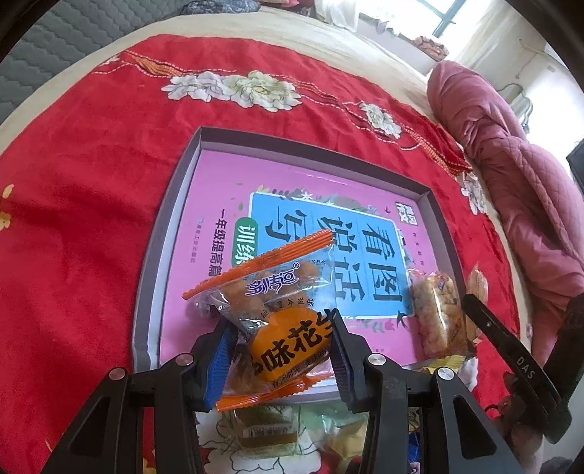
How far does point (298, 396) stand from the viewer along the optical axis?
0.386ft

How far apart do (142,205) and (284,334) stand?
14.8 centimetres

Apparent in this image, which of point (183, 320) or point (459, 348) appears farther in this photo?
point (459, 348)

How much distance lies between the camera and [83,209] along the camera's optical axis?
0.454 feet

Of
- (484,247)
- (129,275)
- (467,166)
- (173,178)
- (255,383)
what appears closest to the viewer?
(255,383)

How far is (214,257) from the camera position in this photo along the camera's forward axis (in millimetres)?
172

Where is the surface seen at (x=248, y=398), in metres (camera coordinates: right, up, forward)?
(-0.020, -0.075, 0.090)

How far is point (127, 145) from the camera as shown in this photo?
0.182 meters

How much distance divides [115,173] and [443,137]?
582 millimetres

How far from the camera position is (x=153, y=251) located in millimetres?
134

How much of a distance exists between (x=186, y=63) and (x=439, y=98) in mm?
710

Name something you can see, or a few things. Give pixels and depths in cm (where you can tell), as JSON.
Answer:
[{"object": "shallow grey box", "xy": [166, 236], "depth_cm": 15.5}, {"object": "red floral cloth", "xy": [78, 164]}, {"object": "wrapped snack bar", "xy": [436, 317], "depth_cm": 17.8}]

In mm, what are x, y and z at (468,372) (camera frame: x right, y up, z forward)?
(214, -155, 187)

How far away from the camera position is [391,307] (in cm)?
20.0

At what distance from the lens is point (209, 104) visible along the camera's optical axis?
0.262 metres

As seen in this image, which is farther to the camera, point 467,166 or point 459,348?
point 467,166

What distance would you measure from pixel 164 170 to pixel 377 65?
0.921m

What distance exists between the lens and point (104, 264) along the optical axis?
0.445ft
